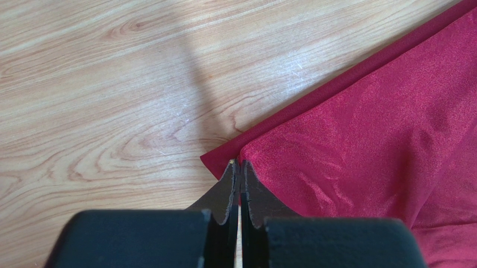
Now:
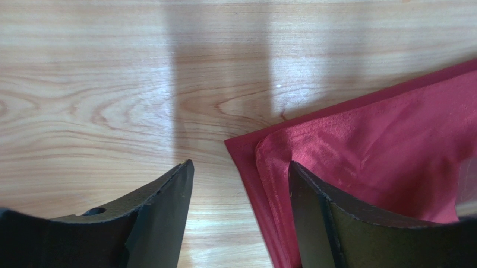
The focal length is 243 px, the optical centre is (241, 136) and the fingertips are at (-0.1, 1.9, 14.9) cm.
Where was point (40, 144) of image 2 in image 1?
[33, 211]
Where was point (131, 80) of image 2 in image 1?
[90, 135]
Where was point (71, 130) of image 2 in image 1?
[55, 192]
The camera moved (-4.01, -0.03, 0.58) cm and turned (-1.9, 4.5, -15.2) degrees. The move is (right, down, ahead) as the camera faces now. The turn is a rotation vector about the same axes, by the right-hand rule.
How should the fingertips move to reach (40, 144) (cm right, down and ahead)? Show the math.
Same point in image 1: (33, 211)
Lens distortion: small
With the camera's turn undone = (33, 211) rotated by (1.9, -4.5, 15.2) degrees = (-14, 144)
Shift in x = -14 - 40 = -54 px
Pixels from centre = -14 - 241 = -255 px
Depth = (focal length * move right - pixels from centre * move ahead) / shift = (243 * (-4.01) - (-255) * 0.58) / (-54) = (-974.43 - (-147.9)) / (-54) = -826.53 / (-54) = 15.3 cm
Right of the camera ≈ -12.9 cm
Down from the camera ≈ 0.5 cm
From the fingertips = (right, down, depth) - fingertips = (-12.9, 0.5, 15.3) - (-0.1, 1.9, 14.9) = (-12.8, -1.4, 0.4) cm
Between the fingers? no
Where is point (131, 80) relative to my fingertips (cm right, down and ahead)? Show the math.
Same point in image 1: (90, 135)
Lens distortion: small
With the camera's turn undone = (90, 135) rotated by (1.9, -4.5, 15.2) degrees = (69, 82)
Shift in x = 69 - 131 = -62 px
Pixels from centre = 69 - 241 = -172 px
Depth = (focal length * move right - pixels from centre * move ahead) / shift = (243 * (-4.01) - (-172) * 0.58) / (-62) = (-974.43 - (-99.76)) / (-62) = -874.67 / (-62) = 14.1 cm
Right of the camera = (x - centre x) * depth / focal length = (131 - 241) * 14.1 / 243 = -6.4 cm
Down from the camera = (y - centre y) * depth / focal length = (80 - 136) * 14.1 / 243 = -3.2 cm
From the fingertips = (right, down, depth) - fingertips = (-6.4, -3.2, 14.1) - (-0.1, 1.9, 14.9) = (-6.3, -5.1, -0.8) cm
Between the fingers? no
